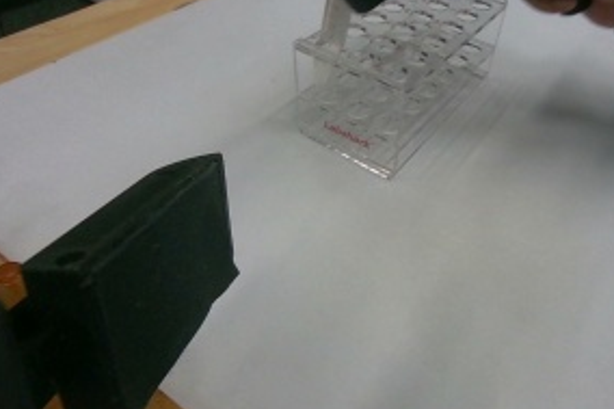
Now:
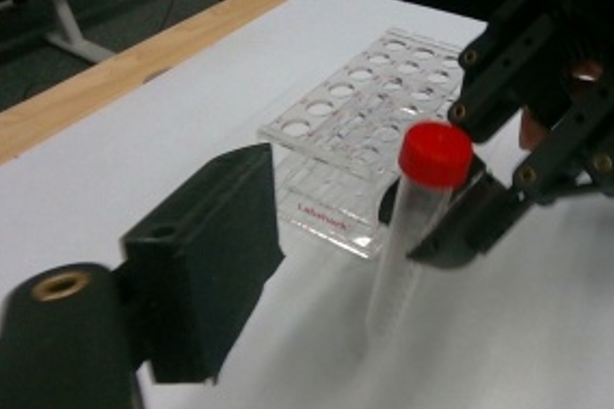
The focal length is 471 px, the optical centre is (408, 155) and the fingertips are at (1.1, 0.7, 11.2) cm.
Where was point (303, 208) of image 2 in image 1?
[329, 126]
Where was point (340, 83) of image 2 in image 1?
[373, 12]
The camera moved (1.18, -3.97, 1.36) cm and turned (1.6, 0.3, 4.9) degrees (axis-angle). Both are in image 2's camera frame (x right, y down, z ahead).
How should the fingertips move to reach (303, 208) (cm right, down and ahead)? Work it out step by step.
Match in image 1: (329, 126)
Lens distortion: small
With the camera's turn undone = (329, 126) rotated by (-1.6, -0.3, -4.9) degrees = (325, 146)
Disparity in y = 146 - 208 = -62 px
Pixels from centre = 146 - 155 = -9 px
Depth = (focal length * move down - pixels from centre * move ahead) / disparity = (471 * (-3.97) - (-9) * 1.36) / (-62) = (-1869.87 - (-12.24)) / (-62) = -1857.63 / (-62) = 30.0 cm
Right of the camera = (x - centre x) * depth / focal length = (303 - 408) * 30.0 / 471 = -6.7 cm
Down from the camera = (y - centre y) * depth / focal length = (208 - 155) * 30.0 / 471 = 3.4 cm
From the fingertips = (right, down, depth) - fingertips = (-6.7, 3.4, 30.0) - (1.1, 0.7, 11.2) = (-7.8, 2.7, 18.8) cm
If I closed now, would that point be between the fingertips? no
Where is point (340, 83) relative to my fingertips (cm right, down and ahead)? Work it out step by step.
Match in image 1: (373, 12)
Lens distortion: small
With the camera's turn undone = (373, 12) rotated by (-1.6, -0.3, -4.9) degrees = (359, 30)
Disparity in y = 30 - 83 = -53 px
Pixels from centre = 30 - 155 = -125 px
Depth = (focal length * move down - pixels from centre * move ahead) / disparity = (471 * (-3.97) - (-125) * 1.36) / (-53) = (-1869.87 - (-170)) / (-53) = -1699.87 / (-53) = 32.1 cm
Right of the camera = (x - centre x) * depth / focal length = (340 - 408) * 32.1 / 471 = -4.6 cm
Down from the camera = (y - centre y) * depth / focal length = (83 - 155) * 32.1 / 471 = -4.9 cm
From the fingertips = (right, down, depth) - fingertips = (-4.6, -4.9, 32.1) - (1.1, 0.7, 11.2) = (-5.7, -5.6, 20.9) cm
If I closed now, would that point be between the fingertips? no
